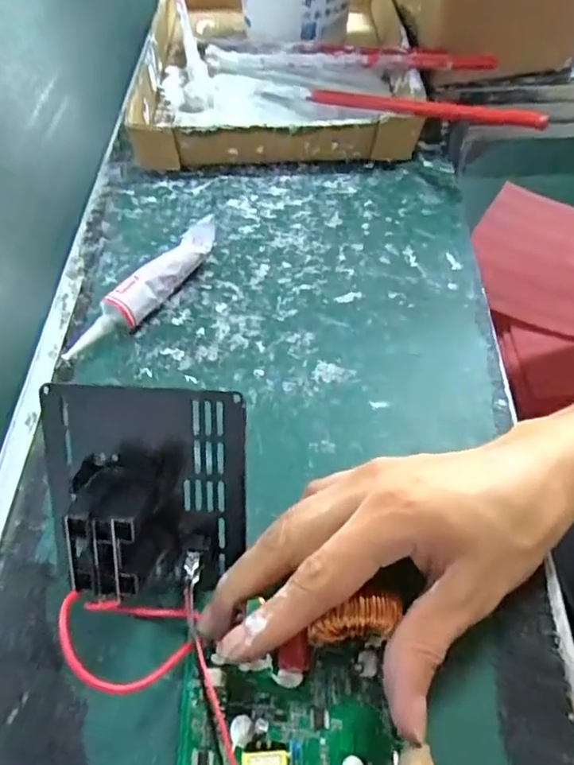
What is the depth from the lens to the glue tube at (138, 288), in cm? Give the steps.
Edge pixels: (64, 361), (214, 223)
Real span across the line of sight ≈ 13.1 cm
Span in pixels = √((214 - 64)² + (361 - 223)²) = 204 px
Focal length ≈ 570 px
Depth = focal length · real span / span in pixels = 570 · 13.1 / 204 = 36.6 cm
